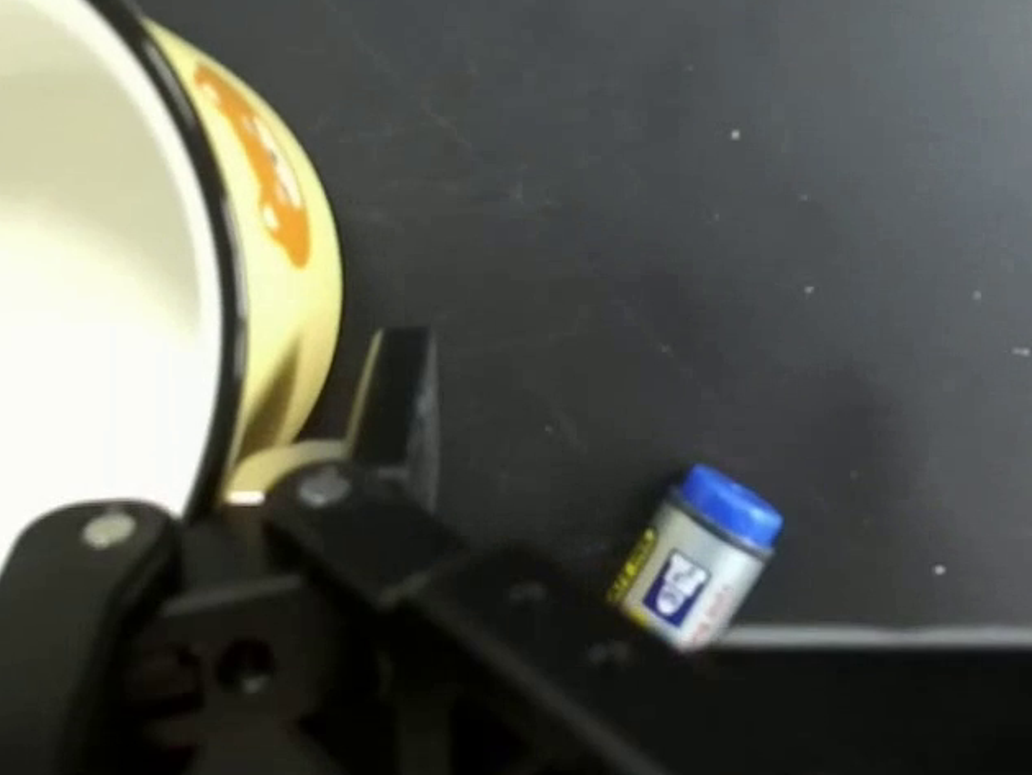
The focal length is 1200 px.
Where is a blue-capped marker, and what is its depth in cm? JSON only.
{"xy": [706, 543], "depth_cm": 18.7}
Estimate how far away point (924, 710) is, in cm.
8.9
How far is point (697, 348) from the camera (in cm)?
20.6
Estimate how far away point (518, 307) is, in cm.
20.6
